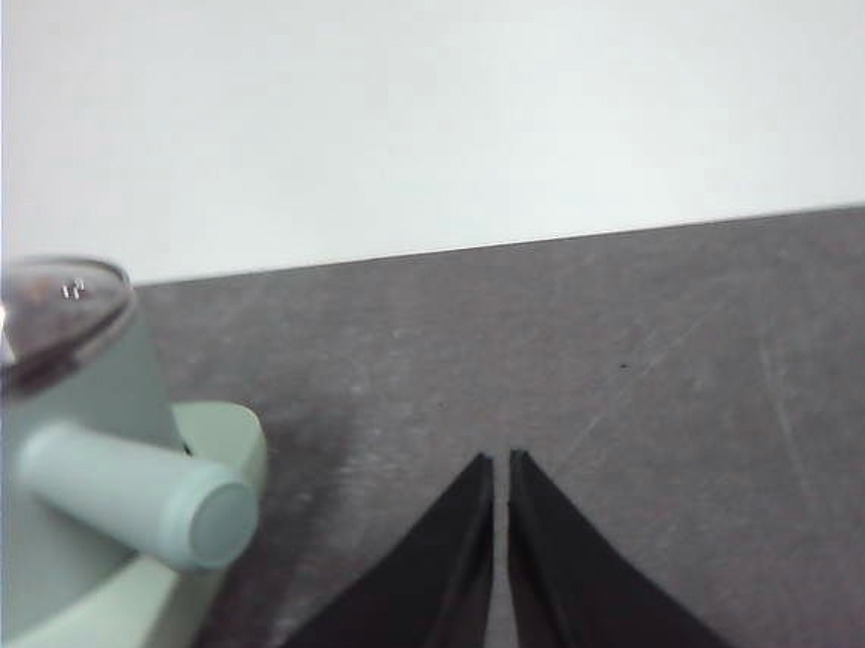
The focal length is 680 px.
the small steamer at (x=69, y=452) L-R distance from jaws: 0.141m left
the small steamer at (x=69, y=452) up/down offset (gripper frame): 0.052m down
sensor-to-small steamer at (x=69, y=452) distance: 0.224m
